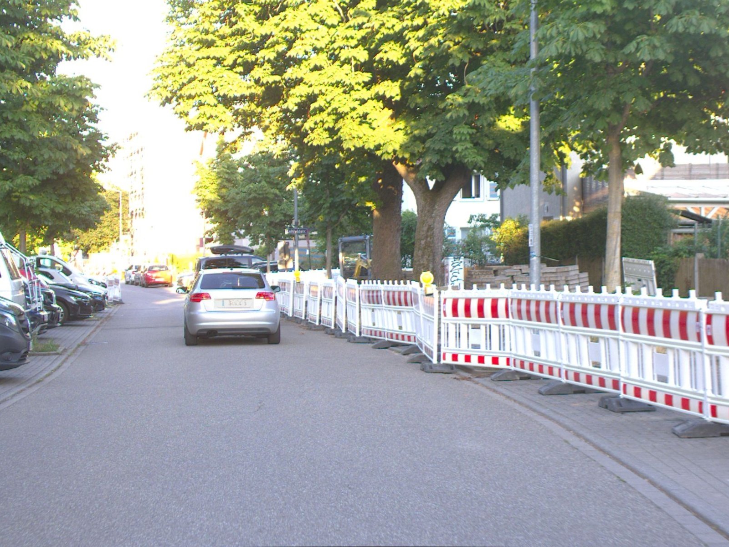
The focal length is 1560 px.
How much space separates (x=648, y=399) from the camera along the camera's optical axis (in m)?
14.7

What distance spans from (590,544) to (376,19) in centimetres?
2744

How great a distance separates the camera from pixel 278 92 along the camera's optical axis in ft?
134

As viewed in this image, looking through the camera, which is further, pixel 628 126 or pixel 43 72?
pixel 43 72

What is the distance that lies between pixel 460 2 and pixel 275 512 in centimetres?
2307

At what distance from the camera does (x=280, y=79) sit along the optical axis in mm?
40477

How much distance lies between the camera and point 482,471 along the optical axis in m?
10.7

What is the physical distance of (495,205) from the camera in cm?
7335

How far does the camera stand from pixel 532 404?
15820mm

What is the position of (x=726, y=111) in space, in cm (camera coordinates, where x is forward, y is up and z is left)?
(2183, 225, -507)

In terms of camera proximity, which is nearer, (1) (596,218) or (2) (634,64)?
(2) (634,64)

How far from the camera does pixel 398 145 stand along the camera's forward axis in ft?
115

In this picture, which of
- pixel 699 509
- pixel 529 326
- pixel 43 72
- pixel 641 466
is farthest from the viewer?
pixel 43 72

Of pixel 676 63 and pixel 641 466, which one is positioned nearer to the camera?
pixel 641 466

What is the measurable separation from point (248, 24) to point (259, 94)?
6.47 m

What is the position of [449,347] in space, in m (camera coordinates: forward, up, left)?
(21.21, -0.99, -1.16)

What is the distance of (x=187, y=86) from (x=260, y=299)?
11.0 m

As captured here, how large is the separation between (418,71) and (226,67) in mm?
4666

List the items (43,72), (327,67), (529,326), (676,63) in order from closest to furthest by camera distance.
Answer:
(529,326)
(676,63)
(43,72)
(327,67)

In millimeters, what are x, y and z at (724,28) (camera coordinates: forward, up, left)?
(18428, 2878, -4253)

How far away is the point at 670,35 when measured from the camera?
1882 centimetres

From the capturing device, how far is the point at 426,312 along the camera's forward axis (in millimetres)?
25691

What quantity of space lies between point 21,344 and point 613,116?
8190mm
